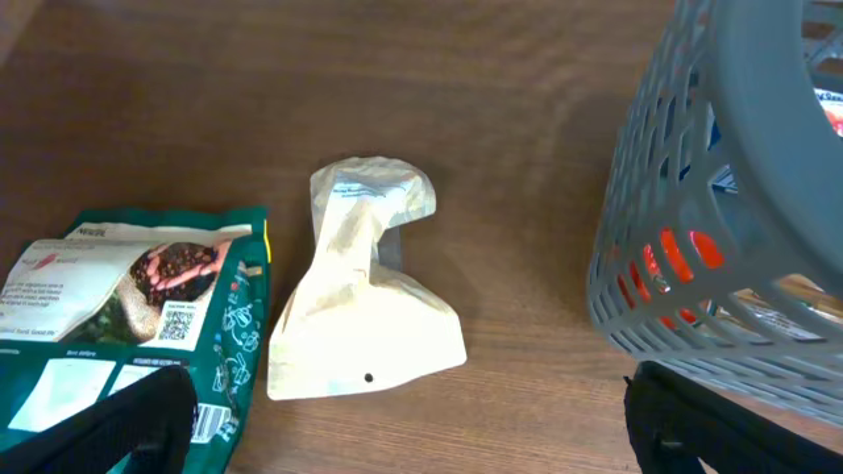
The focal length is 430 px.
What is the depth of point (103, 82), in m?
0.47
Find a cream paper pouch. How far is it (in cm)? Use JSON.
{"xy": [366, 335], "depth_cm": 31.7}
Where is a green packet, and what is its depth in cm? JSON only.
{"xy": [133, 296], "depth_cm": 30.3}
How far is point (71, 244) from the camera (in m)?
0.34
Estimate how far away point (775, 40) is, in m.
0.09
